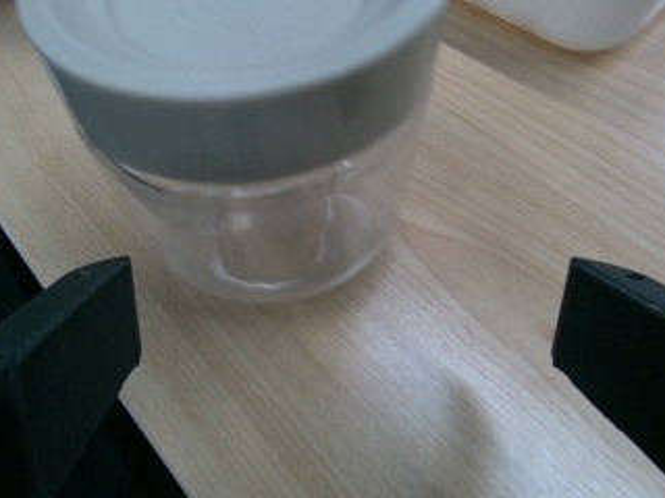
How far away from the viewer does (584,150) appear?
173 millimetres

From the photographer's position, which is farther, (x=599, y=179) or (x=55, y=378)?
(x=599, y=179)

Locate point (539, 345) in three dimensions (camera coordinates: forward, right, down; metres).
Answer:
(0.134, 0.060, 0.028)

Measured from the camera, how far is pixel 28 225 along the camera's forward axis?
0.154 metres

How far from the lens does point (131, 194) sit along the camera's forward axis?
6.32 inches

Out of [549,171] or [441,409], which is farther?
[549,171]

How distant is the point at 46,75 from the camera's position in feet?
0.641

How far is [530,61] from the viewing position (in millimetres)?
199

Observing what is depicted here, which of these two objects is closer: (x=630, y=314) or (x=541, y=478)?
(x=630, y=314)

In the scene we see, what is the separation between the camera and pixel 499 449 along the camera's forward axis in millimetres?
120

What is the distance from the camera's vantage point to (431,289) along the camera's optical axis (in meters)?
0.143

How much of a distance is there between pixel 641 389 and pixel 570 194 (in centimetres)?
10.3

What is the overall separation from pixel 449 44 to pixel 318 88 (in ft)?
0.545

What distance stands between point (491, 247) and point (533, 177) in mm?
36

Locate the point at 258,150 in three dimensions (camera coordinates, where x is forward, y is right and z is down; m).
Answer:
(0.069, -0.011, -0.015)

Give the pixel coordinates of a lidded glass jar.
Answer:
[250,146]

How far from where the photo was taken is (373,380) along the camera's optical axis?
0.128 m
